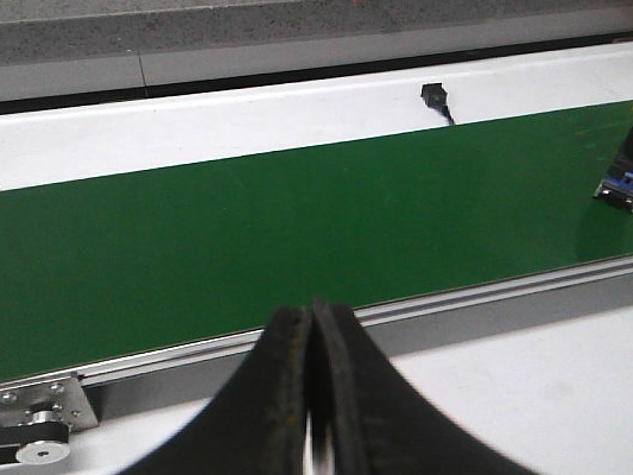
Looking through the camera, the point at <551, 138> is about 0.461 m away.
The distance between the camera and the point at <533, 130> comes out to 0.467 m.
Measured from the camera, the closer of the point at <44, 258> and the point at <430, 122> is the point at <44, 258>.
The depth of the point at <582, 426> is 0.392 m.
The estimated depth of the point at <283, 84> from the camera is 0.612 m.
The direct distance between the point at <44, 258> and the point at <533, 130> works out to 0.373 m.
